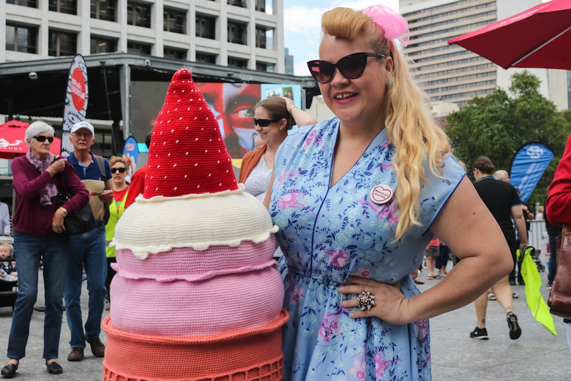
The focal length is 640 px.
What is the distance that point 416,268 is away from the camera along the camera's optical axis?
2.30 m

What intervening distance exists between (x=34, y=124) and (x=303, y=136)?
3.91 metres

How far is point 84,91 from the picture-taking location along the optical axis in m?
8.43

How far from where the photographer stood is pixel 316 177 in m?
2.22

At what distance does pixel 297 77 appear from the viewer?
92.6 feet

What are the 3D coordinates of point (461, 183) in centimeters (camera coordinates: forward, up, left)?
(201, 2, -55)

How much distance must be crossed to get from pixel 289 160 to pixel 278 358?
73cm

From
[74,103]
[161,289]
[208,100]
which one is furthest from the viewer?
[208,100]

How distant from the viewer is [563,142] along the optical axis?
5403cm

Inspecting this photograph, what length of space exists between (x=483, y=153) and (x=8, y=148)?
159 ft

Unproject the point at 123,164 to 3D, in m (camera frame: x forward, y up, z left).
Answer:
(8.89, 0.36, 2.25)

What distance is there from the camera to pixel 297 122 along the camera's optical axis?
3.73 m

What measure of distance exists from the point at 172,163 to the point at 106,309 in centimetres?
760

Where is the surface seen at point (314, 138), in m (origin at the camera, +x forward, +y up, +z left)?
(2.38, 0.19, -0.11)

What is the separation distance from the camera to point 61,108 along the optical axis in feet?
113

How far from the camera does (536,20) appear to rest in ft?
13.2

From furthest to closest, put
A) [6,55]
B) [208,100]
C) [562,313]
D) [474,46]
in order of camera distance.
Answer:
1. [6,55]
2. [208,100]
3. [474,46]
4. [562,313]

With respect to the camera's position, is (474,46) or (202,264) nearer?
(202,264)

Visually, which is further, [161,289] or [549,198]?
[549,198]

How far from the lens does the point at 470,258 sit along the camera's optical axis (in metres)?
2.02

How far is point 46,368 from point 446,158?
15.1 ft

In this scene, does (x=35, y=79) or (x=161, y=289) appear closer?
(x=161, y=289)

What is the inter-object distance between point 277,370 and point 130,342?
1.55 ft
